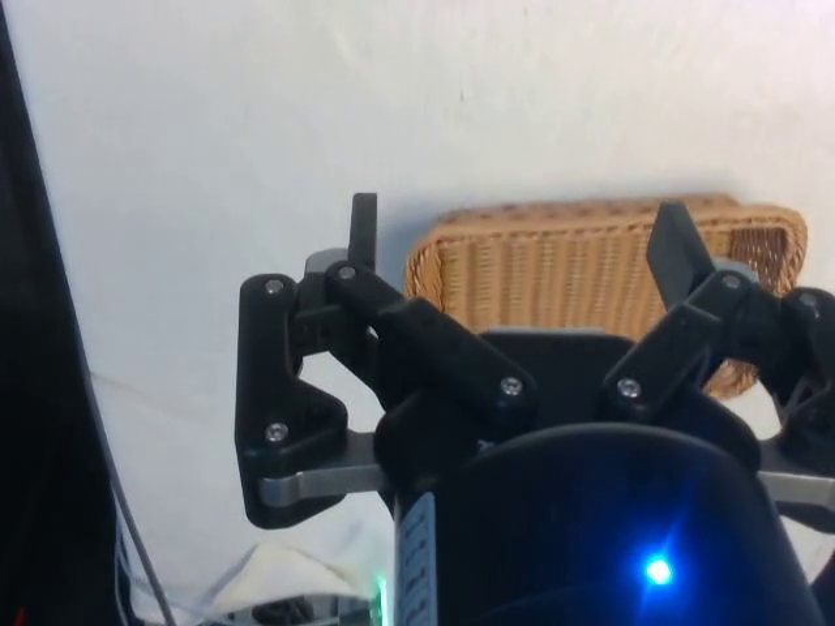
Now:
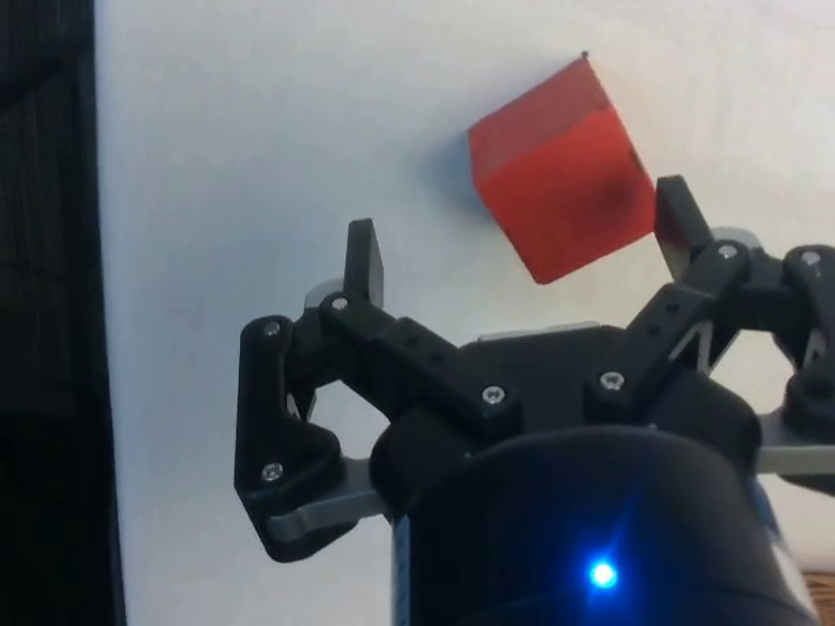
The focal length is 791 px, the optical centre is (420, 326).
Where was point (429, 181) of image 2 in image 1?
out of view
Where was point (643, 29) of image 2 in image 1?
out of view
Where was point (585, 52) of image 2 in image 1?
out of view
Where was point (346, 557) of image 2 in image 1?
[220, 235]
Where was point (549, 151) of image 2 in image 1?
out of view
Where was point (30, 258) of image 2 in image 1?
out of view
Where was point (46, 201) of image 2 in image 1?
out of view
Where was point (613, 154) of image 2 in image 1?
out of view
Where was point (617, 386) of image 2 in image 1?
moved
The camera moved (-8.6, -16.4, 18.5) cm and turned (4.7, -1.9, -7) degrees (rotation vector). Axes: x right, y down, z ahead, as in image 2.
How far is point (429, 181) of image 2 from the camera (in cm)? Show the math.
In image 1: out of view, so can't triangulate
Depth by eye ≈ 31.1 cm
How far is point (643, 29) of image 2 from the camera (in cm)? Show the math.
In image 1: out of view, so can't triangulate
Depth by eye ≈ 27.7 cm
